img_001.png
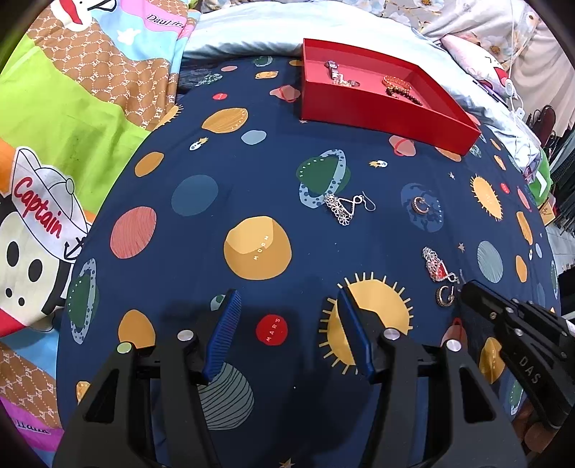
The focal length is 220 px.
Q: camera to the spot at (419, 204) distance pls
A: 17.8 centimetres
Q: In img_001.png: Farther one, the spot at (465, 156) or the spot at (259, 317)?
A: The spot at (465, 156)
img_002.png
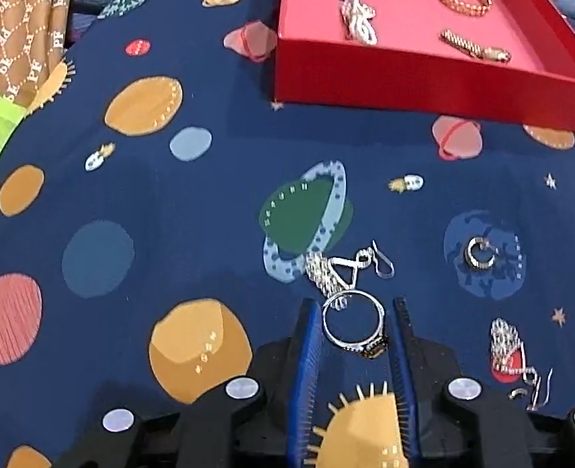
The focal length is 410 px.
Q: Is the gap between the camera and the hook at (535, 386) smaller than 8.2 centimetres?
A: No
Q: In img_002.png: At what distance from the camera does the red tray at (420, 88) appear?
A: 23.2 centimetres
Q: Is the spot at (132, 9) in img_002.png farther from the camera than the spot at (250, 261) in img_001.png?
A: Yes
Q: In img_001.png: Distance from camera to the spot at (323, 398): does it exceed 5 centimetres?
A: Yes
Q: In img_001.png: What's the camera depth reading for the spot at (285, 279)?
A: 14.1 centimetres
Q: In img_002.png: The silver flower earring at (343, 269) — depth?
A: 19.8 centimetres
